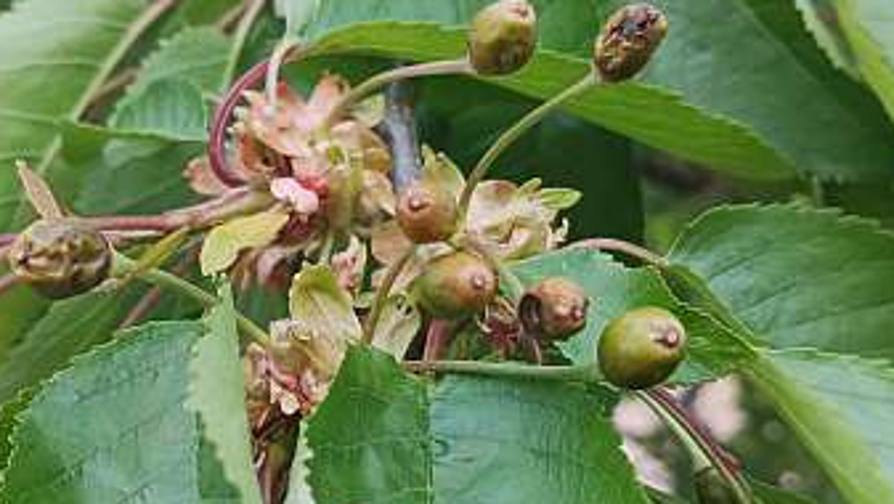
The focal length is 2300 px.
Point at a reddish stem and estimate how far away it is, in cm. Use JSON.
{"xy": [226, 123], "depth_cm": 22.9}
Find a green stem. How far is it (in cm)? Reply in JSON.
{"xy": [505, 370], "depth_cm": 19.7}
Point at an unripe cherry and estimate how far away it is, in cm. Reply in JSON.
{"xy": [62, 255], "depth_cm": 20.1}
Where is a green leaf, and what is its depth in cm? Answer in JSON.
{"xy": [571, 14], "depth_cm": 24.9}
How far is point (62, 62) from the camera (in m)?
0.269
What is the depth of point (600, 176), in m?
0.253
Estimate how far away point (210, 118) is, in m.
0.230
